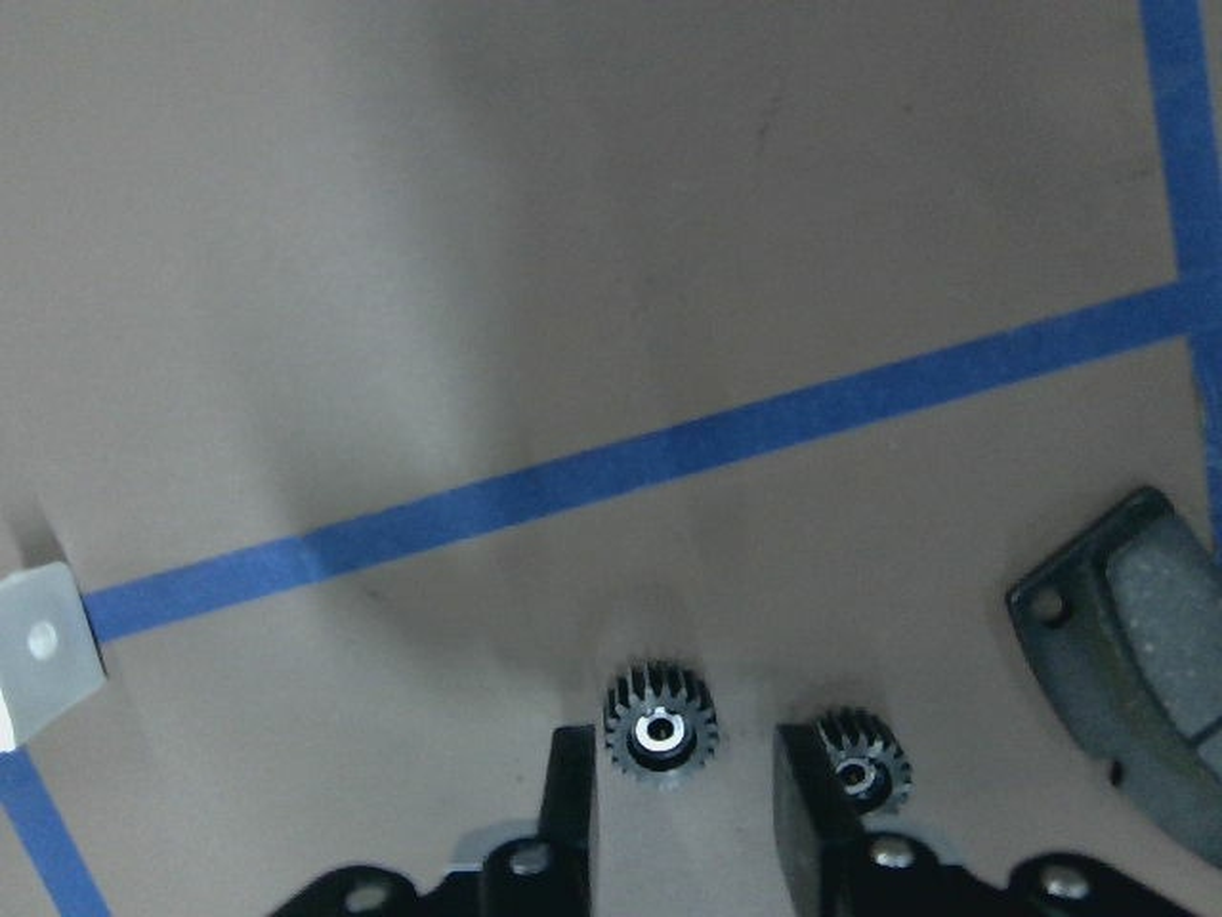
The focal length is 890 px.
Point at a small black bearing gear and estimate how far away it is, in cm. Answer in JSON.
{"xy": [659, 717], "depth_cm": 16.9}
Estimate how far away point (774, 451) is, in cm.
16.4
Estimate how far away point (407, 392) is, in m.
0.159
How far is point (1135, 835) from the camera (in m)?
0.187
